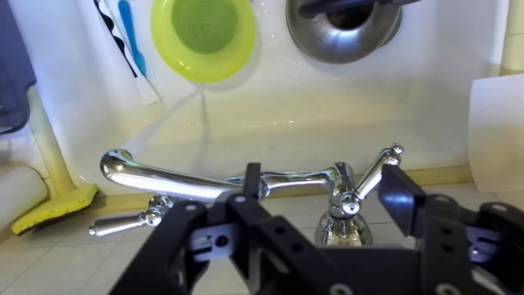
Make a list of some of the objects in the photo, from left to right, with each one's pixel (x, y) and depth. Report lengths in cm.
1. dark gray plastic container: [17, 75], 45.9 cm
2. white cylindrical bottle: [21, 189], 49.3 cm
3. yellow sponge: [78, 199], 48.9 cm
4. blue plastic utensil: [136, 53], 60.5 cm
5. lime green bowl: [202, 41], 54.8 cm
6. white sink: [286, 110], 62.5 cm
7. stainless steel kettle: [329, 31], 46.9 cm
8. chrome faucet: [342, 221], 36.2 cm
9. white paper sheet: [496, 137], 44.4 cm

